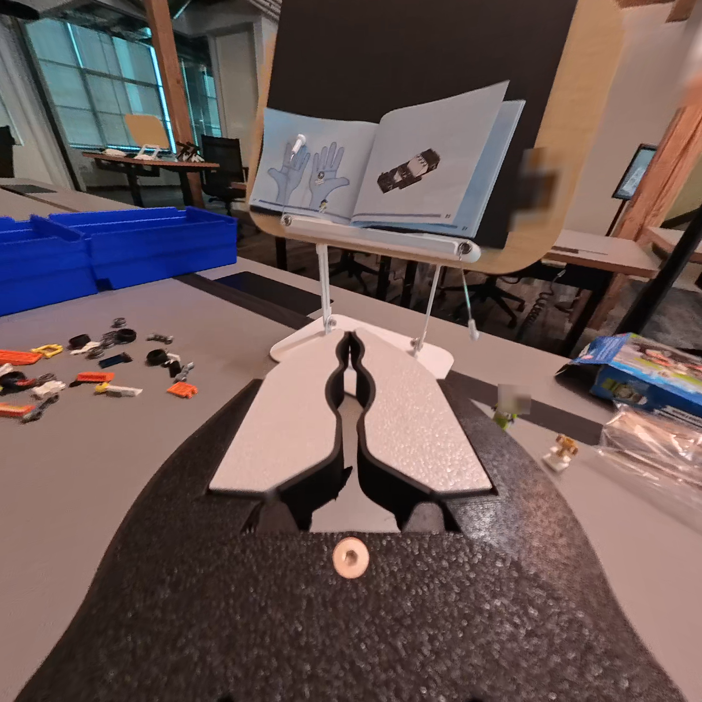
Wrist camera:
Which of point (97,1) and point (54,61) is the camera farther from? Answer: point (54,61)
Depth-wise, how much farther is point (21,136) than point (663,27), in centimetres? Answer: 57 centimetres
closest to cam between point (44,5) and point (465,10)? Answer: point (465,10)
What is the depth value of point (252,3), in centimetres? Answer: 359 centimetres
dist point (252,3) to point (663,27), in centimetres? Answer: 511 centimetres
